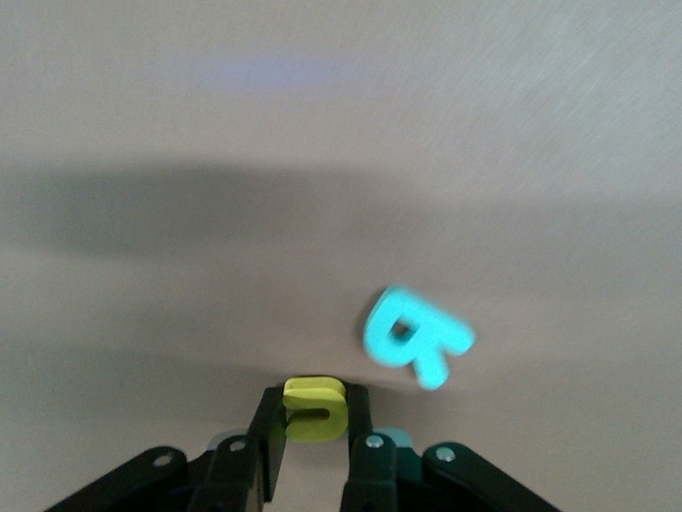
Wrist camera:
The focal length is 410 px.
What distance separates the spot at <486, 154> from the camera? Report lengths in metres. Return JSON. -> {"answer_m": 0.131}
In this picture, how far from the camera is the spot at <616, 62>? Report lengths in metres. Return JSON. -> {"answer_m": 0.121}
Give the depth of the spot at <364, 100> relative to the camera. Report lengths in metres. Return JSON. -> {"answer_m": 0.130}
